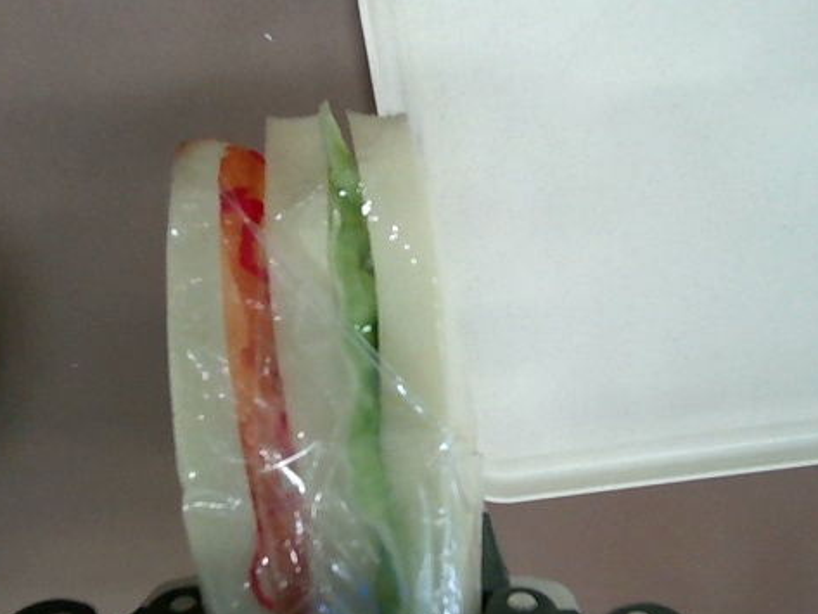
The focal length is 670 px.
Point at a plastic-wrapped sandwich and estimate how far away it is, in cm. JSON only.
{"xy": [329, 473], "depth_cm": 10.9}
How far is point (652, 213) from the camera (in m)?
0.284
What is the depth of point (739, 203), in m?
0.282
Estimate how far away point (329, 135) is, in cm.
13.0
